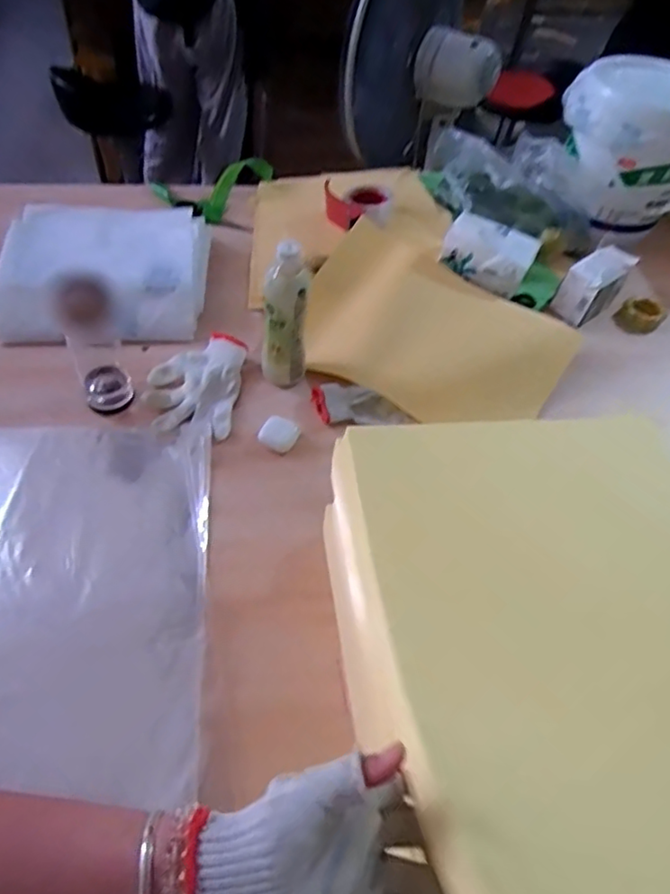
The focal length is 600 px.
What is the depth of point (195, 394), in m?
0.864
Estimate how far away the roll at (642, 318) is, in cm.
103.2
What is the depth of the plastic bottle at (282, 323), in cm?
82.4
